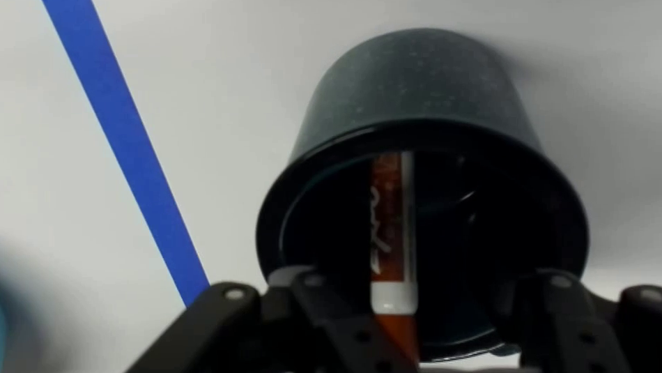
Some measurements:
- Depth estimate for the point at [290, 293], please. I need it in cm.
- 12.3 cm.
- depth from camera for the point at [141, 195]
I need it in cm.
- 28.1 cm.
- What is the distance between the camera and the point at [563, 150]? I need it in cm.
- 23.8 cm.
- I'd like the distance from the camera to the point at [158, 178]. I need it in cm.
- 27.3 cm.
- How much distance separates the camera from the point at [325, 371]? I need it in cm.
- 10.0 cm.
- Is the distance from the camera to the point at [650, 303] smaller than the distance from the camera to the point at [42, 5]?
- Yep.
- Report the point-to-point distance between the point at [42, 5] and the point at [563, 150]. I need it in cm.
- 24.3 cm.
